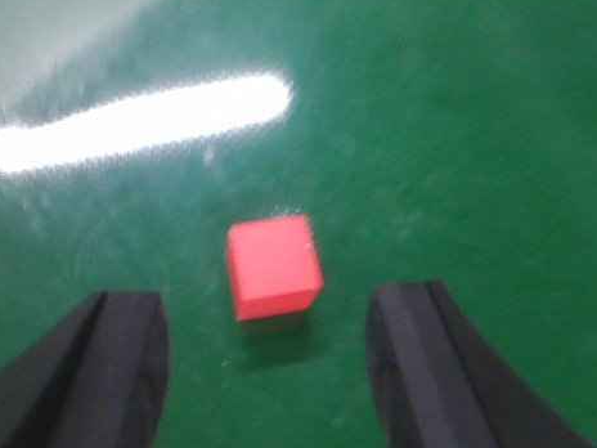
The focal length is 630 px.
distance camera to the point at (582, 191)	0.375 meters
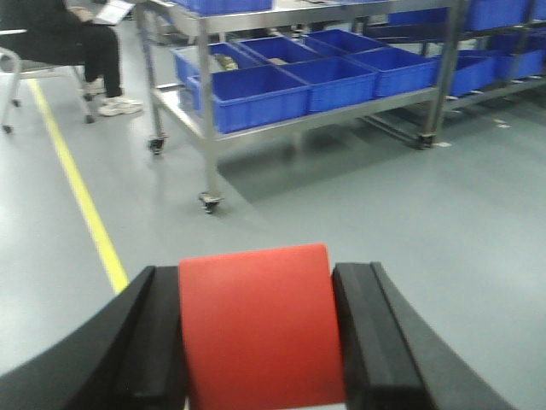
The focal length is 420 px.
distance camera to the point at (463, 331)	1.430 meters
